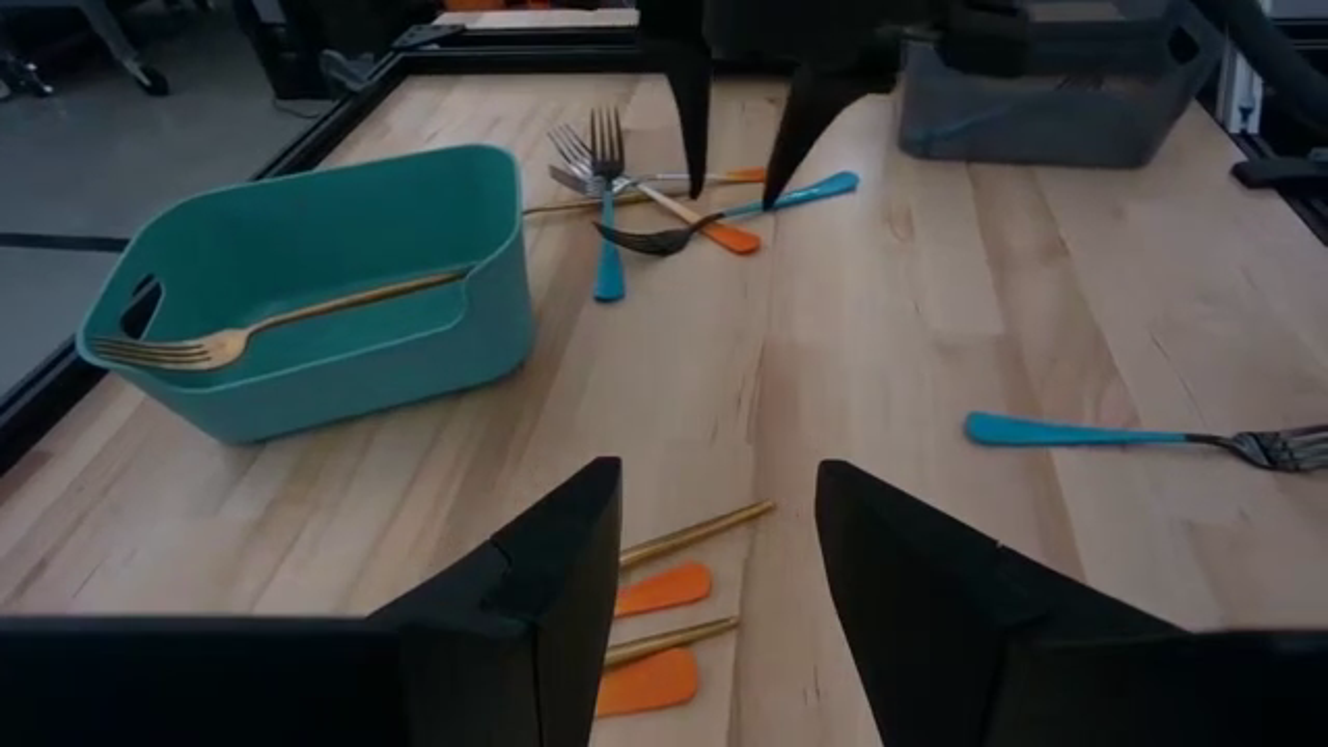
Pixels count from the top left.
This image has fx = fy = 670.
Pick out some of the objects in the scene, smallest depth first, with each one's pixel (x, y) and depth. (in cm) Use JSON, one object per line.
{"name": "orange handled utensil", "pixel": [669, 677], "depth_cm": 25.4}
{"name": "orange handled utensil", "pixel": [687, 584], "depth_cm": 28.0}
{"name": "blue handled fork", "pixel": [1299, 449], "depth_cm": 30.3}
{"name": "gold fork", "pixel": [216, 349], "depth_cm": 33.0}
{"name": "teal plastic bin", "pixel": [241, 254], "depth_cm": 39.9}
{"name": "blue handled fork", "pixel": [660, 243], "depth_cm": 44.4}
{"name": "orange handled utensil", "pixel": [735, 239], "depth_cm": 44.8}
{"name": "blue handled fork", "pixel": [606, 142], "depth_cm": 55.8}
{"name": "gray plastic bin", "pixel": [1061, 46], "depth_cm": 56.4}

